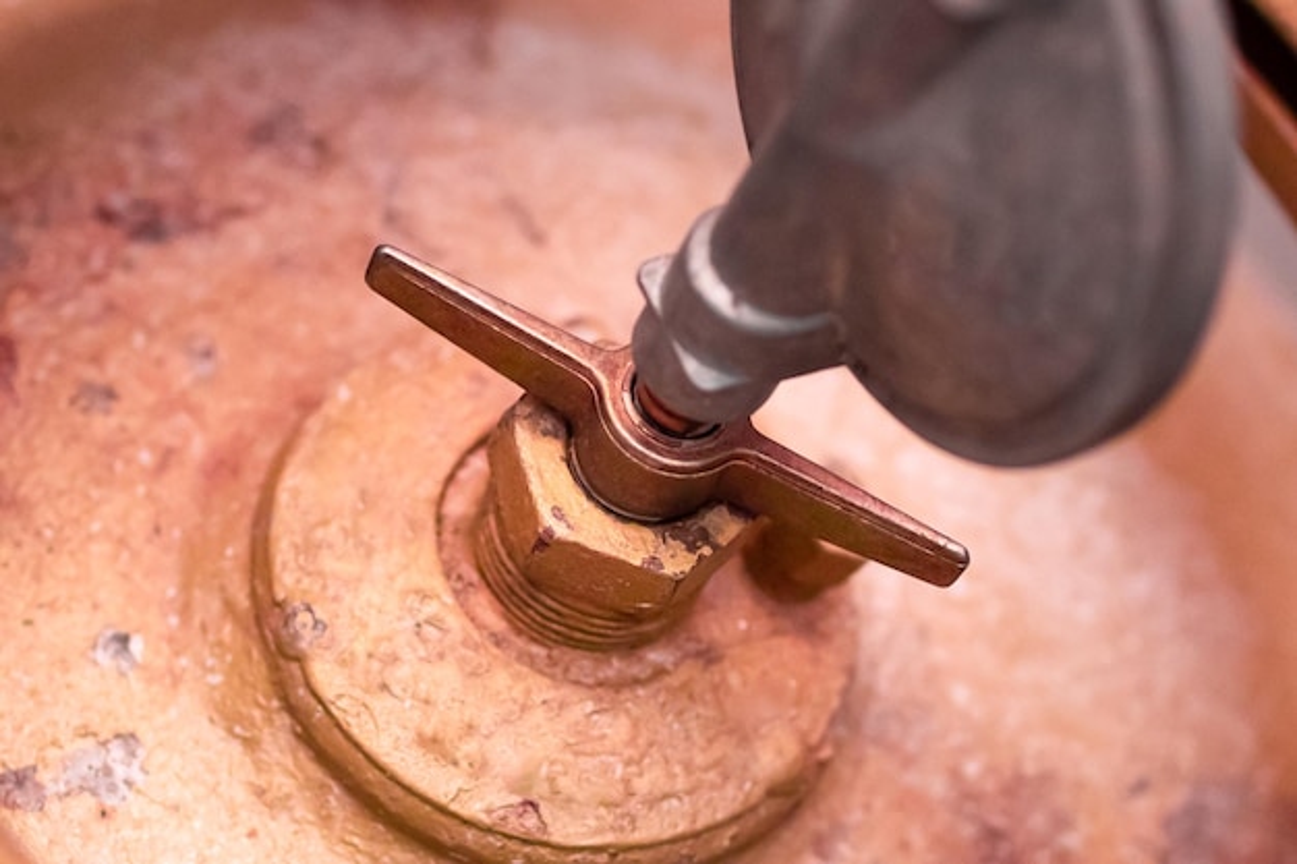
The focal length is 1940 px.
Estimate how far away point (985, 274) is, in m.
0.21
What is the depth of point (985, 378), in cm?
21.8
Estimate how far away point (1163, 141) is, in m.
0.20
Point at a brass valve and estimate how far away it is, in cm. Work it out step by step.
Location: (649, 442)
Edges: (367, 276), (947, 583)
Size in pixels = sqrt((947 - 367)**2 + (583 - 276)**2) = 656 px
Real size ~ 9.1 cm
Depth = focal length * real size / size in pixels = 1940 * 9.1 / 656 = 26.9 cm
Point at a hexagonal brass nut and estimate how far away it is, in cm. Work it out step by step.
Location: (589, 535)
Edges: (492, 481), (695, 595)
Size in pixels = sqrt((695 - 492)**2 + (595 - 481)**2) = 233 px
Real size ~ 3.3 cm
Depth = focal length * real size / size in pixels = 1940 * 3.3 / 233 = 27.5 cm
